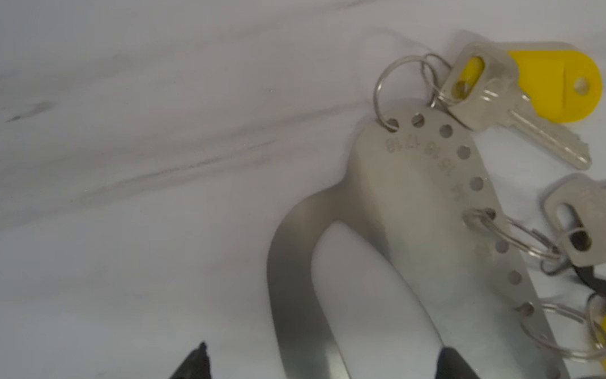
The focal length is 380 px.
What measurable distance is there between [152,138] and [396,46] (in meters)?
0.087

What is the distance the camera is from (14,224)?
0.438 ft

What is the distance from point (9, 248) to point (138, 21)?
82 mm

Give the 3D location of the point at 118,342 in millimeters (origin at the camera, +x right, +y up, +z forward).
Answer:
(-59, -46, 132)

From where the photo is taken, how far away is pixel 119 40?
0.427ft

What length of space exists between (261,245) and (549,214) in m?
0.095

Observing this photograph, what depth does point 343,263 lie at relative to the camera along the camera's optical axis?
12.7 centimetres

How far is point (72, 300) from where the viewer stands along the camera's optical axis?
133mm

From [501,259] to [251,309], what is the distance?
83 millimetres

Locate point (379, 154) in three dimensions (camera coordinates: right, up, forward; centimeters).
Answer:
(2.6, 1.1, 12.5)

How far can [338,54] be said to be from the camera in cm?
12.5

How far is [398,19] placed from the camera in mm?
124

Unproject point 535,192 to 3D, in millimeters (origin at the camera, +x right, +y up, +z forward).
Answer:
(77, -1, 123)

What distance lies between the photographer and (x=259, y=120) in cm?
12.8

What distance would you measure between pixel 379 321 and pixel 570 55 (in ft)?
0.341

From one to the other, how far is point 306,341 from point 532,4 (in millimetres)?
130

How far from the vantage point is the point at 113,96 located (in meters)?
0.131

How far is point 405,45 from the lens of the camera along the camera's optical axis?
124 millimetres
